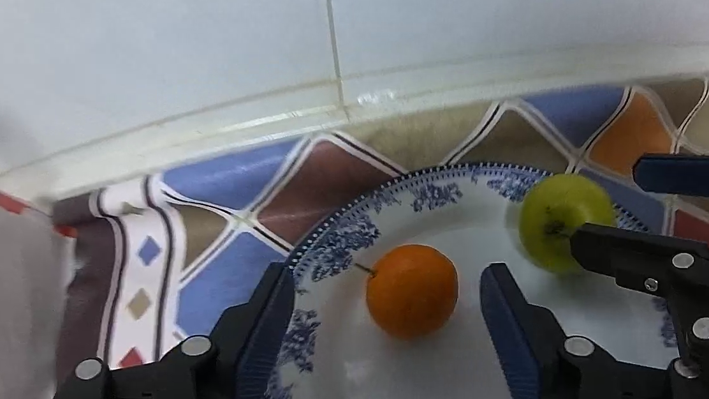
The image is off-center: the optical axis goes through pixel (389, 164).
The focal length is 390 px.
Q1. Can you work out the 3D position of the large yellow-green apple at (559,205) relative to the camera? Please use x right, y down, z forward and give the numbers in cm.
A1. (7.8, 1.5, 16.4)

